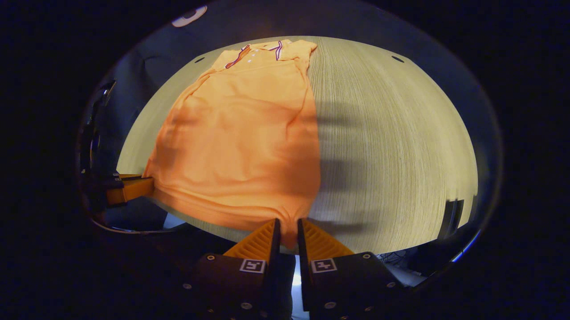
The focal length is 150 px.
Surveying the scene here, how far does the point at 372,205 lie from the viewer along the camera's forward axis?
0.13 meters

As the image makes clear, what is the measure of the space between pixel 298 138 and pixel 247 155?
0.207ft

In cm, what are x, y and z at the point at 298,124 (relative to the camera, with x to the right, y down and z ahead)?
(1.5, -5.4, 16.9)

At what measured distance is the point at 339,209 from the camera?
136 millimetres

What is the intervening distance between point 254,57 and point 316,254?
0.44m

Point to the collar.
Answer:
(262, 48)

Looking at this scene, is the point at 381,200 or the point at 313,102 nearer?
the point at 381,200

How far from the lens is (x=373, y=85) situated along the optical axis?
195mm

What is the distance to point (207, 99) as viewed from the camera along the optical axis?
0.668ft

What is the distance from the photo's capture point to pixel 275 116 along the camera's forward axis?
0.561 feet

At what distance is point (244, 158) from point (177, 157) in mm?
119

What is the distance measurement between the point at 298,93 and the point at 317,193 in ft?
0.52

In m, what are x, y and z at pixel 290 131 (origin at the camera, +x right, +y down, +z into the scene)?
(0.005, -0.042, 0.165)

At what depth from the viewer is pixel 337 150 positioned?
0.16 m

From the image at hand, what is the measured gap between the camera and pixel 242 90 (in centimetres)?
19.6

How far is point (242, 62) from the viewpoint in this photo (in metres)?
0.26

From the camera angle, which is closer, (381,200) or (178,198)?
(381,200)
